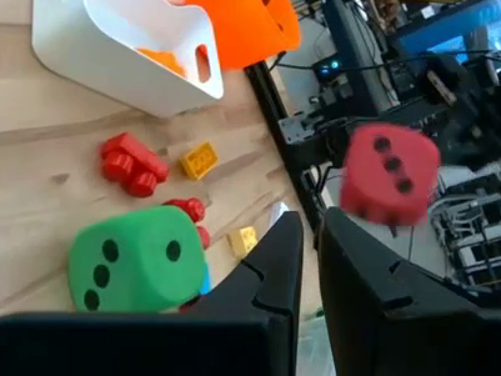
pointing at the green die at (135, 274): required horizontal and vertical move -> 106 mm left, then 121 mm down
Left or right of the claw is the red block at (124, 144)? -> left
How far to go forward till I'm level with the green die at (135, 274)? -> 143 mm
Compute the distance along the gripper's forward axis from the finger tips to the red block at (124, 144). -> 265 mm
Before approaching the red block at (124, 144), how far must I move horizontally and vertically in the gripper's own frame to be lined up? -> 149 mm left, then 65 mm down
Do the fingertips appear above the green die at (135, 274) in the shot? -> yes
